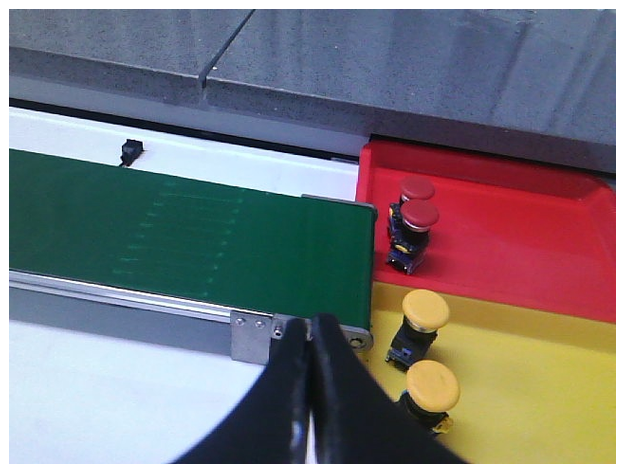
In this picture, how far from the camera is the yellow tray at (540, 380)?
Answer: ~423 millimetres
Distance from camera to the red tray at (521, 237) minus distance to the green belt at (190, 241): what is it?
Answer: ~150 millimetres
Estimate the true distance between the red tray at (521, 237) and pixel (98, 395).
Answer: ~478 millimetres
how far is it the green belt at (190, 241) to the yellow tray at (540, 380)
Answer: ~337 millimetres
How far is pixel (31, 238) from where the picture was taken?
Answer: ~400 millimetres
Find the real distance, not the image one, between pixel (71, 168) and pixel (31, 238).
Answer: ~97 millimetres
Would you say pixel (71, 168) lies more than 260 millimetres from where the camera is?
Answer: Yes
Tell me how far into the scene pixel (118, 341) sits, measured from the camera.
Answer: ~414 millimetres
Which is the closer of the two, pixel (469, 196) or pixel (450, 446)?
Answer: Pixel (450, 446)
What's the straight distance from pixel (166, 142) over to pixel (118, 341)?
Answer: ~321 millimetres
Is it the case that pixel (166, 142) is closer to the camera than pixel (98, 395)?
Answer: No
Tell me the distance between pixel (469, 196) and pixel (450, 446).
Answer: ~338 millimetres
